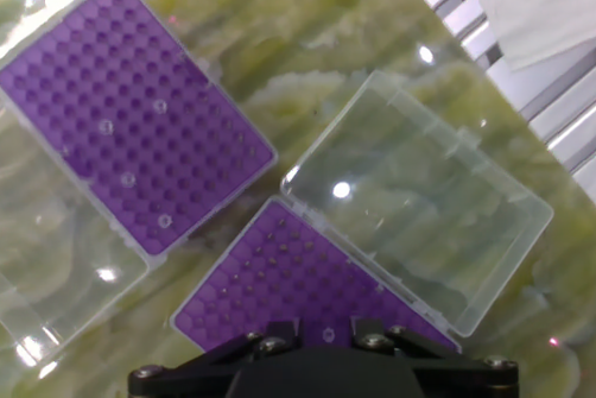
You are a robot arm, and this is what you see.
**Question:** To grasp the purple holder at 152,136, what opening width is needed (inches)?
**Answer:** 3.1 inches, roughly.

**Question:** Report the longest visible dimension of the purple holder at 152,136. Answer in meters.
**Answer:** I make the purple holder at 152,136 about 0.119 meters.

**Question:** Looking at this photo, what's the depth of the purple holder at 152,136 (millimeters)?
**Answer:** The camera is 265 millimeters from the purple holder at 152,136.

